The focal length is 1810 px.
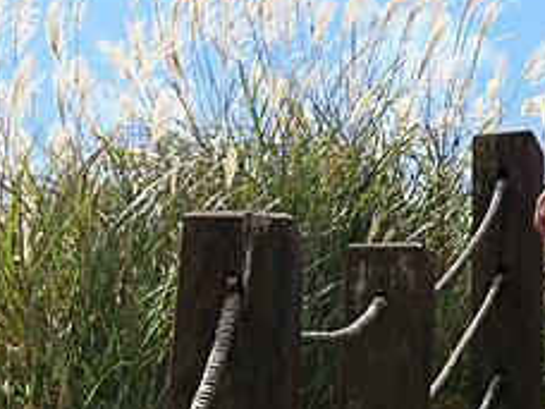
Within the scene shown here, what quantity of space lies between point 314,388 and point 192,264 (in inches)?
83.1

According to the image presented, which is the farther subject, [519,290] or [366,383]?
[519,290]

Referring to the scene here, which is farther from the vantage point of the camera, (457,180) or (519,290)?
(457,180)

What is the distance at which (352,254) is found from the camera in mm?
4046

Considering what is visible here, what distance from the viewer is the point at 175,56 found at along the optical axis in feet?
20.4

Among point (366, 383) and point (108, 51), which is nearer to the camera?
point (366, 383)

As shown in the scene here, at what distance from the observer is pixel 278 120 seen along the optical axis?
19.4 ft

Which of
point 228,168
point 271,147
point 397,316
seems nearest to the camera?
point 397,316

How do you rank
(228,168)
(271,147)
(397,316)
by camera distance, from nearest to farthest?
(397,316)
(228,168)
(271,147)

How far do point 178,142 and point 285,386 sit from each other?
9.93 ft

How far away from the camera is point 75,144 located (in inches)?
218

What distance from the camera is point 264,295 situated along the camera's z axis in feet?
9.82

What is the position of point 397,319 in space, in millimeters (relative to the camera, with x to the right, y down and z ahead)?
(274, 250, 3978)

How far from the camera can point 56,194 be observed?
16.7 feet

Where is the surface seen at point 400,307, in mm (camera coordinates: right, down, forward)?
(280, 224, 3979)

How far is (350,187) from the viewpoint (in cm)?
559

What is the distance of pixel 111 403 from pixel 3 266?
1.64 feet

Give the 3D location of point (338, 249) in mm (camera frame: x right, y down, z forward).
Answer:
(197, 136, 5436)

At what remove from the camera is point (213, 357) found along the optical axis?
2.92 metres

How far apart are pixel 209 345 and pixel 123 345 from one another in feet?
4.88

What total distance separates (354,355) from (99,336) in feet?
2.59

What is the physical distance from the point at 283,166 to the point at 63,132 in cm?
68

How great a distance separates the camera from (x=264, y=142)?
5.79m
